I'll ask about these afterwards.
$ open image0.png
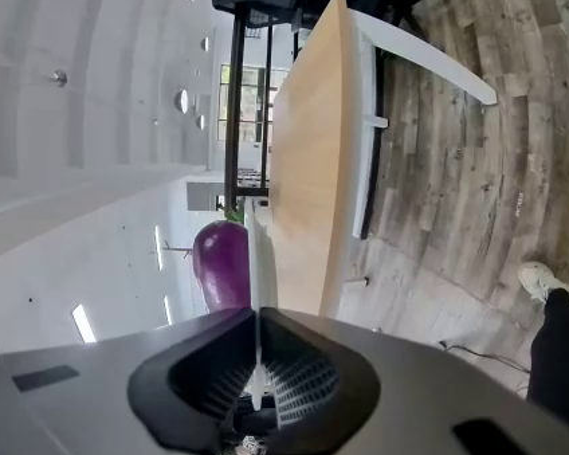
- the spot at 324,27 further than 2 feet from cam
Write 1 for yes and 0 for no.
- 0
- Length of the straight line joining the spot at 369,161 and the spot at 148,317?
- 20.2 feet
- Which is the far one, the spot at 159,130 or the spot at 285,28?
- the spot at 285,28
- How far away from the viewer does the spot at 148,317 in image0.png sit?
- 15.1 feet
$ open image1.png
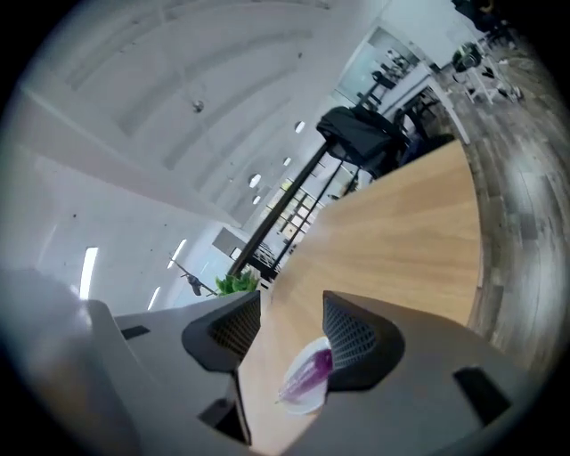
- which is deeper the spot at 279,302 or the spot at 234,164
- the spot at 234,164
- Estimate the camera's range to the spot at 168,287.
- 12.4 feet
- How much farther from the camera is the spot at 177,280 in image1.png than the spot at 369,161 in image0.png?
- 9.1 feet
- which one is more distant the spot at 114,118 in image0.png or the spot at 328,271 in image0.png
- the spot at 114,118 in image0.png
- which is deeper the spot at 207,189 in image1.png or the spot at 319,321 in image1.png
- the spot at 207,189 in image1.png
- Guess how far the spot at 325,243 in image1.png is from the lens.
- 1.6 feet
